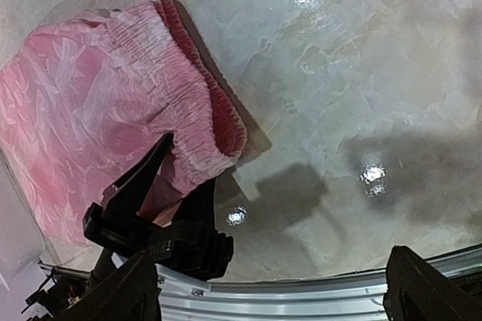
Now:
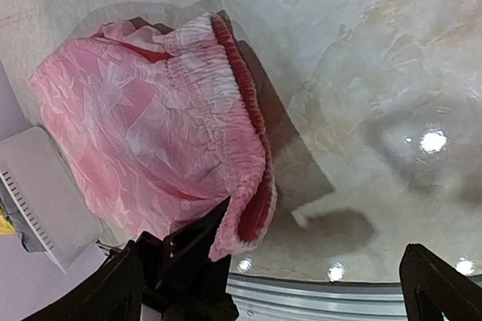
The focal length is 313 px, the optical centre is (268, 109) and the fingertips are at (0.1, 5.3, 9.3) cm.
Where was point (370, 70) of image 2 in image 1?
[286, 77]
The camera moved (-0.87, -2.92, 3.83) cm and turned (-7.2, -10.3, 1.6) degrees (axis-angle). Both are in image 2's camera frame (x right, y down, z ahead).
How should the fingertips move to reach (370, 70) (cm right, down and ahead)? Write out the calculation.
In image 1: (286, 77)
Lens distortion: small
With the camera's turn undone = (286, 77) rotated by (7.2, 10.3, -1.6) degrees = (343, 34)
Parallax in y = 34 - 70 = -36 px
Pixels from centre = 34 - 109 = -75 px
Depth = (focal length × move down - pixels from centre × move ahead) / parallax = (313 × (-2.92) - (-75) × 3.83) / (-36) = (-913.96 - (-287.25)) / (-36) = -626.71 / (-36) = 17.4 cm
Right of the camera ≈ 5.9 cm
Down from the camera ≈ -2.3 cm
Offset = (right, down, depth) - fingertips = (5.9, -2.3, 17.4) - (0.1, 5.3, 9.3) = (5.8, -7.6, 8.1) cm
Between the fingers? no
